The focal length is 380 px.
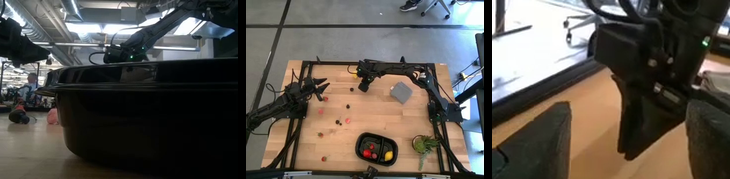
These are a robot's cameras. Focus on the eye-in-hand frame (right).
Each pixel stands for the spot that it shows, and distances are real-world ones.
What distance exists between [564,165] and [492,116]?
0.351 meters

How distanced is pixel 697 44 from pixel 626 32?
65mm

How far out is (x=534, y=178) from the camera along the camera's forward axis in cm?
6.7

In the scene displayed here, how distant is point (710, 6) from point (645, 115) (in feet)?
0.386

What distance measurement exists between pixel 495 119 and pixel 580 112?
0.109m

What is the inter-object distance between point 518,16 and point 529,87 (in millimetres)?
3034

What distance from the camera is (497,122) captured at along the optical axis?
0.431m

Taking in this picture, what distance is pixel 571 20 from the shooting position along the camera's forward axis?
3348 mm

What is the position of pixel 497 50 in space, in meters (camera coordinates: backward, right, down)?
(-2.710, -0.837, -0.287)

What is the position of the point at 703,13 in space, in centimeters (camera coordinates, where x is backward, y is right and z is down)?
(-32.7, 8.1, -6.7)

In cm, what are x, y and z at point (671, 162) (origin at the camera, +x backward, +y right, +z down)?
(-42.0, 6.5, 7.8)

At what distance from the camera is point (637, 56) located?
0.311 metres

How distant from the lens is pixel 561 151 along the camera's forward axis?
0.295 feet

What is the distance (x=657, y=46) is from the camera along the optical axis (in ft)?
1.037

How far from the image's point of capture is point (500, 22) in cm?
291.1

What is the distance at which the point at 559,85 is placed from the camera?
531mm

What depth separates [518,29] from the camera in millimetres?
3090
